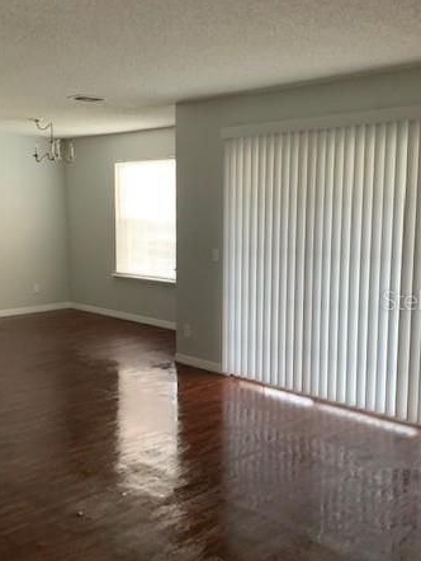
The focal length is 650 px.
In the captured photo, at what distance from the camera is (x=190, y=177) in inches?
233

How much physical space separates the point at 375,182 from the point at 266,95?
1262 mm

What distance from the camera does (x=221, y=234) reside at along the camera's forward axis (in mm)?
5713

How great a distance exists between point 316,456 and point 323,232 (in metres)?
1.72

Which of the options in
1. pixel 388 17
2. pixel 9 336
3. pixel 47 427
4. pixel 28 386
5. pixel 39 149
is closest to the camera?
pixel 388 17

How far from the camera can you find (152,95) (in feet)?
17.9

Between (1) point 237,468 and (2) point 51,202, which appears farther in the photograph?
(2) point 51,202

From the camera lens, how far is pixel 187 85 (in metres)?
4.98

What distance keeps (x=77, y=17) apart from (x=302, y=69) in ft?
5.84

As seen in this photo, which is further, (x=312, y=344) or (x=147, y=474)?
(x=312, y=344)

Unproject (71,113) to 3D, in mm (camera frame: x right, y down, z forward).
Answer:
(-1383, -1657, 6518)

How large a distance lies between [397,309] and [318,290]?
674 millimetres

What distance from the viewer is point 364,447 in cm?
412

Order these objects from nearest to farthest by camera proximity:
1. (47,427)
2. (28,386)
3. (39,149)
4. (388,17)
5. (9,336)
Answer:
(388,17)
(47,427)
(28,386)
(9,336)
(39,149)

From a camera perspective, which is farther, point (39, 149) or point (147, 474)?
point (39, 149)

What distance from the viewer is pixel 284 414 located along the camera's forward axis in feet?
15.6

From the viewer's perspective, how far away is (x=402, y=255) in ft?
14.6

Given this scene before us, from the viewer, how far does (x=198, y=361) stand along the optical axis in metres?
6.06

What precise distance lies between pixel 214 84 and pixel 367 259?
1.73 meters

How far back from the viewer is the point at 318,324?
498cm

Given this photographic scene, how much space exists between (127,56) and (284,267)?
2.07m

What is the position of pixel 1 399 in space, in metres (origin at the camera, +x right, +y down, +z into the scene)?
(-1.63, 0.93, 5.04)

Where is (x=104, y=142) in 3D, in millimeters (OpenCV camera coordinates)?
(-1386, -1797, 8562)
